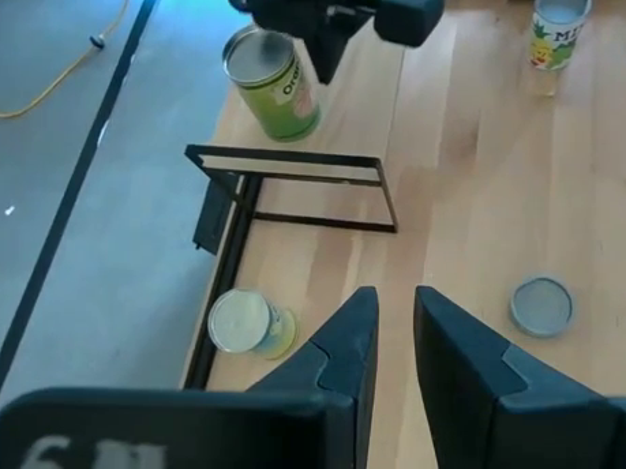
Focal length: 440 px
What length does the can located at (x=261, y=59) have? (Unit: centimetres)
=> 11.5 centimetres.
Does the can located at (x=261, y=59) measure less than 10 centimetres from side to side?
=> Yes.
Camera distance of the can located at (x=261, y=59)? (Unit: centimetres)
=> 39.3 centimetres.
